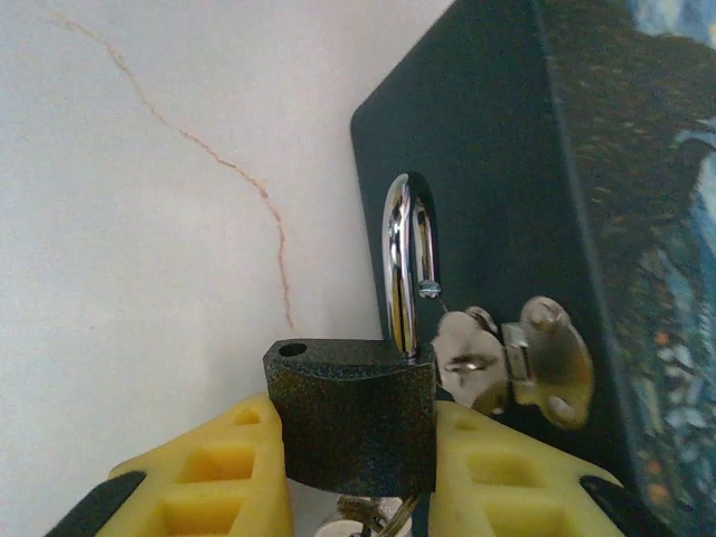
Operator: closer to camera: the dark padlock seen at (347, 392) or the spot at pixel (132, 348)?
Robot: Looks like the dark padlock seen at (347, 392).
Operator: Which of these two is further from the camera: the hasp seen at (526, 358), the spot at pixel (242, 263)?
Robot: I'd go with the spot at pixel (242, 263).
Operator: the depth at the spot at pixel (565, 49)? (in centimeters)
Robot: It's about 7 cm away.
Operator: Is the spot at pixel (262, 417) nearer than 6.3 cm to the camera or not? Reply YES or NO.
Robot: NO.
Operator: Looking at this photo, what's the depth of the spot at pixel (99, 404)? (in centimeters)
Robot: 10 cm, roughly.
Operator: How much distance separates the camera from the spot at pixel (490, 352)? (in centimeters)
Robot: That's 9 cm.
